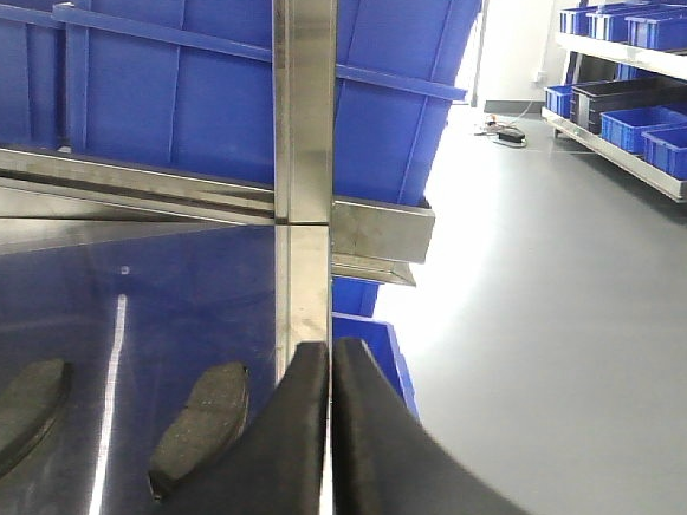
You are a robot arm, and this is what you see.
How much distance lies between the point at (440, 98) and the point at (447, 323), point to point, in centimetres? 154.5 cm
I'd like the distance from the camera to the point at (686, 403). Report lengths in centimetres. 179.3 cm
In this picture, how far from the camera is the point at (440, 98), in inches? 27.1 in
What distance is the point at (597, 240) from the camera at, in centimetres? 284.3 cm
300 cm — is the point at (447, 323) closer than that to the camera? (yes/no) Yes
